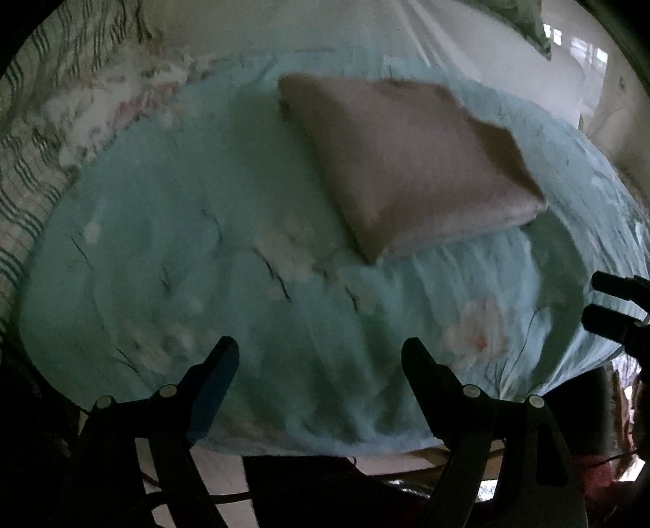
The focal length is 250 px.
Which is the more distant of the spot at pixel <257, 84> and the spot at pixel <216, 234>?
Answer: spot at pixel <257, 84>
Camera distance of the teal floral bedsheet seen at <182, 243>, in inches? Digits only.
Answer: 6.9
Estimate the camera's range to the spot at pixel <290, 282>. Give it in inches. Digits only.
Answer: 6.2
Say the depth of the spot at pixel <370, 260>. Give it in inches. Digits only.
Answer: 6.4
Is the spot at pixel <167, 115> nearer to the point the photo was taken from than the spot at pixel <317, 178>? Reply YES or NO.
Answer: NO
